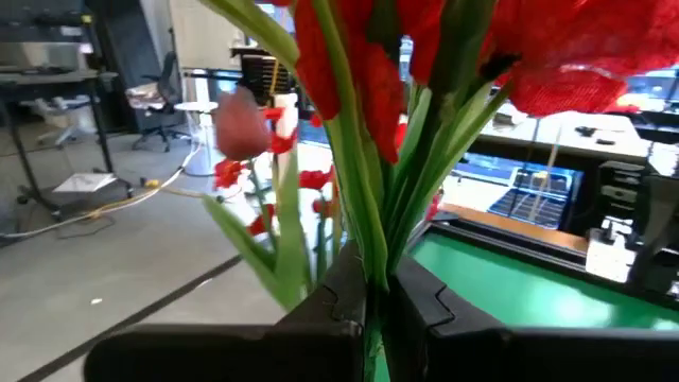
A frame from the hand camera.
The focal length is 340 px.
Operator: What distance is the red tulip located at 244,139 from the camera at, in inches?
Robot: 7.8
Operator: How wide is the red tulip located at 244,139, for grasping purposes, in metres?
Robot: 0.028
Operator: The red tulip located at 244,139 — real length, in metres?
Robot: 0.040
